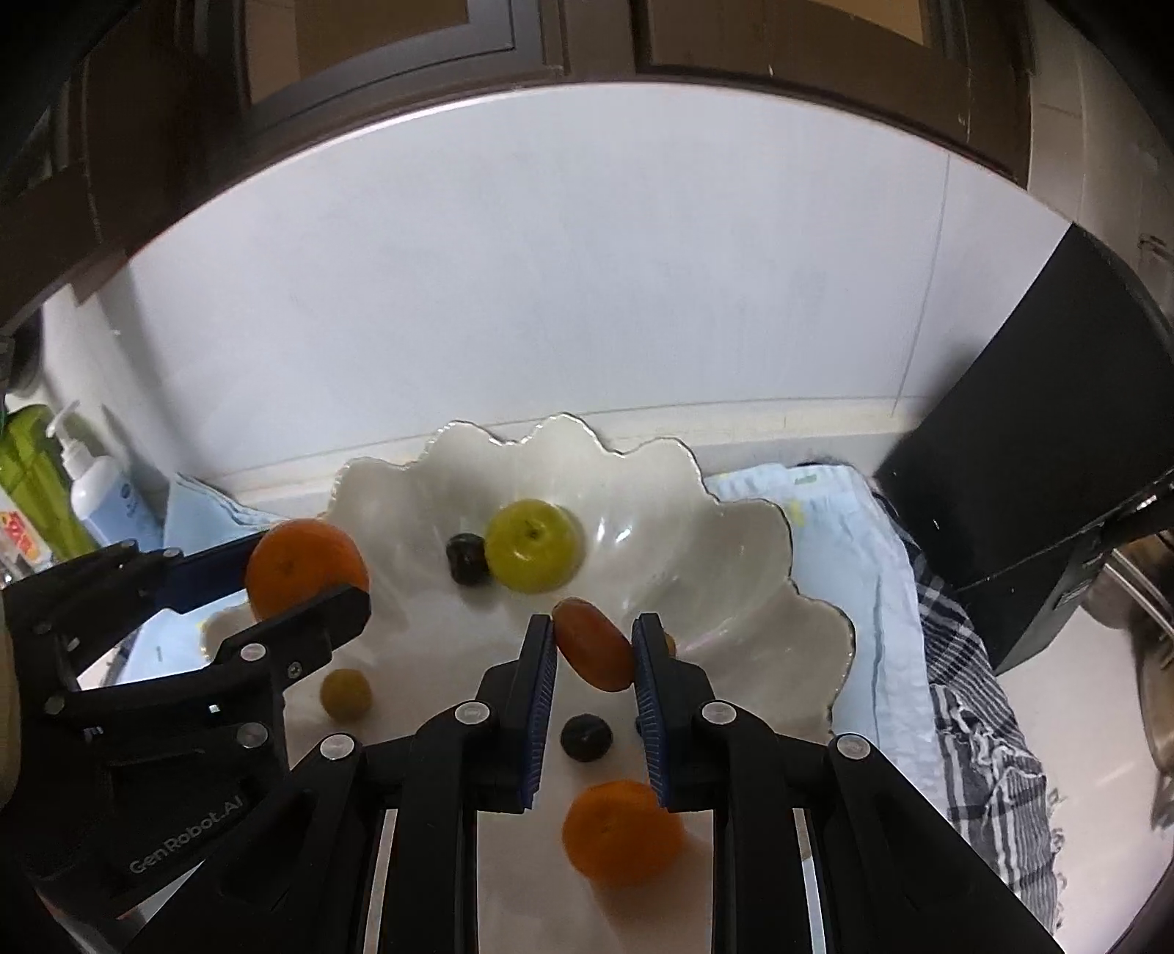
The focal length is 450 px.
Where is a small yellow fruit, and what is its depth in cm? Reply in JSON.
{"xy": [345, 692], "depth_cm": 18.4}
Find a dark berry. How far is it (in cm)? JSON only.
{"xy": [467, 560], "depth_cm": 23.5}
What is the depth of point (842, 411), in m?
0.272
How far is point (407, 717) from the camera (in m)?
0.193
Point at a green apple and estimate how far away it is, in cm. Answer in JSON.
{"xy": [533, 545], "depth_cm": 21.5}
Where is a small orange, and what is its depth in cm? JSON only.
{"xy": [622, 831], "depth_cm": 12.6}
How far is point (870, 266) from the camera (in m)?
0.200
